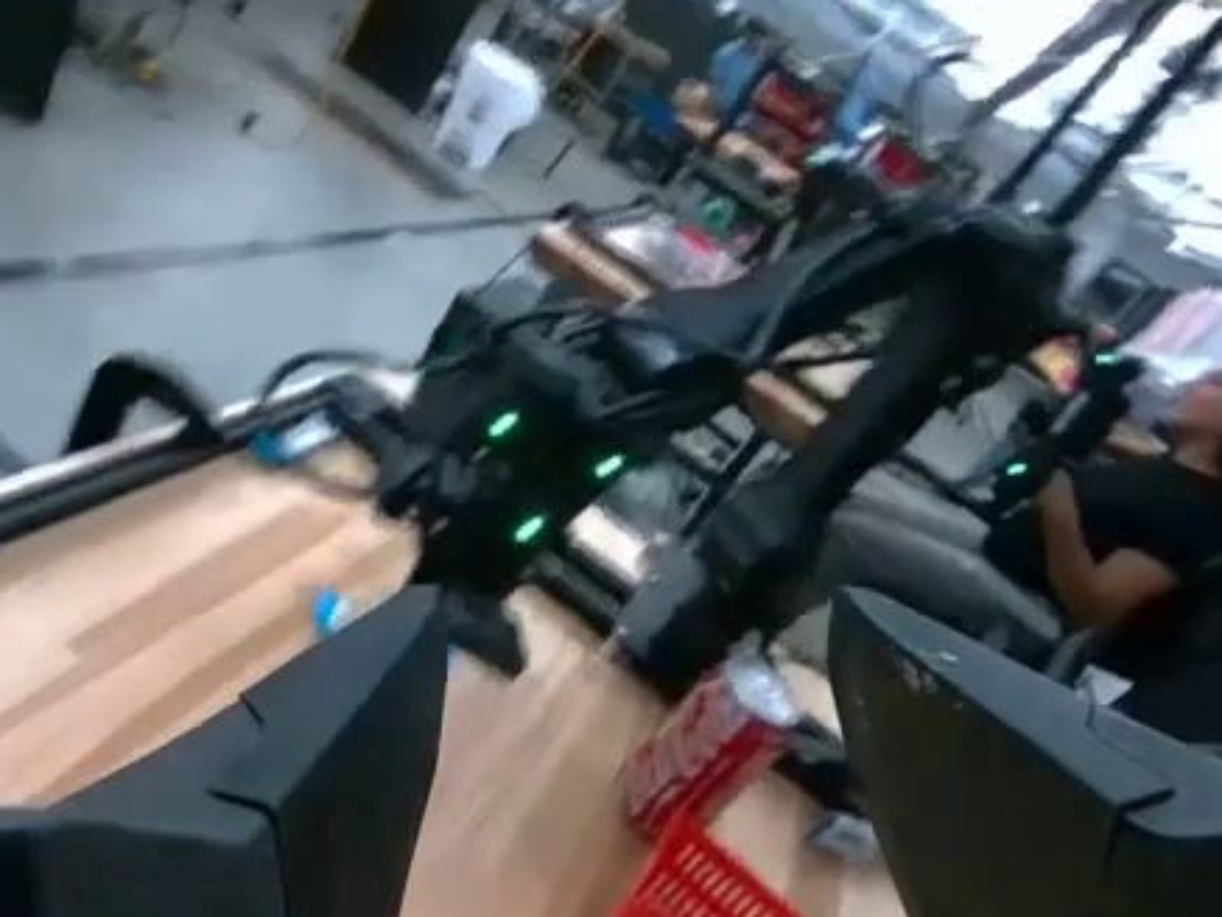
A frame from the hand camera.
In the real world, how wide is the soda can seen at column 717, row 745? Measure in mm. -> About 63mm.
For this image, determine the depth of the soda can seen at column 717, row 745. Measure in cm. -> About 53.9cm.
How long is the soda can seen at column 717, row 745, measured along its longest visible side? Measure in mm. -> About 132mm.
